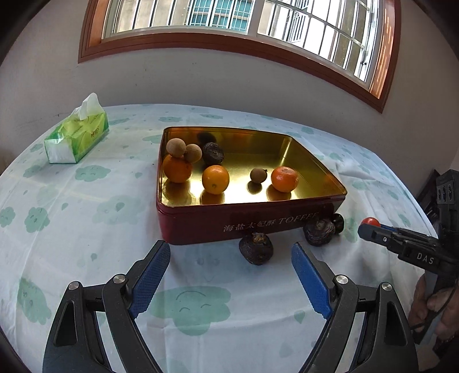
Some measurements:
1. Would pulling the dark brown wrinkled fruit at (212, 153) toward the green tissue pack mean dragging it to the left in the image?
Yes
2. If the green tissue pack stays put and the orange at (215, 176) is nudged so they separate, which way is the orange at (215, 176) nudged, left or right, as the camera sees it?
Right
